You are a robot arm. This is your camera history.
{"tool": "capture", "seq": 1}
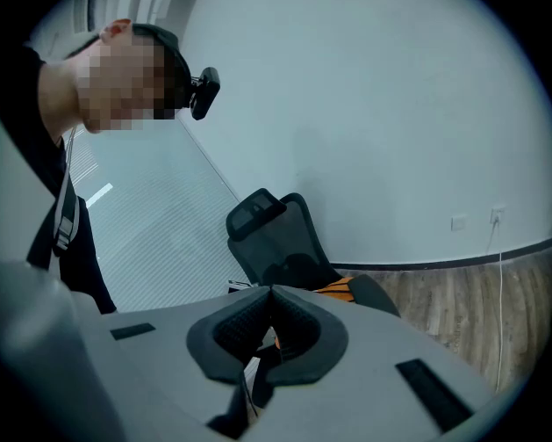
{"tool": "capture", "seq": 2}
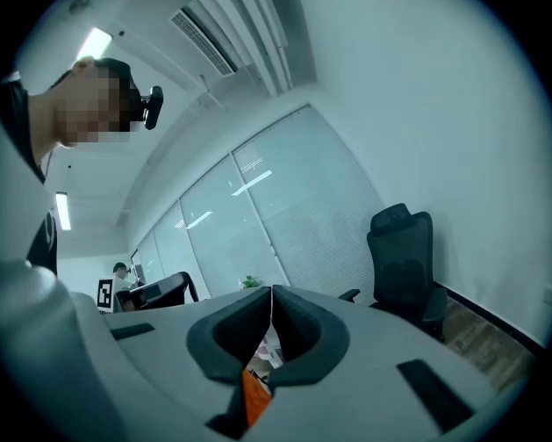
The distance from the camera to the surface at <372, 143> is 99.1 centimetres.
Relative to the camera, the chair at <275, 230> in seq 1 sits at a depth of 68.3 centimetres.
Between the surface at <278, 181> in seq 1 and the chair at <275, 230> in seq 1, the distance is 42.0 centimetres.
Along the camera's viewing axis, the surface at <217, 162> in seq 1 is 87.0 centimetres out.
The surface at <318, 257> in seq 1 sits 60.6 centimetres from the camera.
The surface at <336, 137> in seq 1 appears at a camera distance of 55.3 centimetres.
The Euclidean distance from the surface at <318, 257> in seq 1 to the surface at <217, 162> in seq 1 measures 91.1 centimetres.
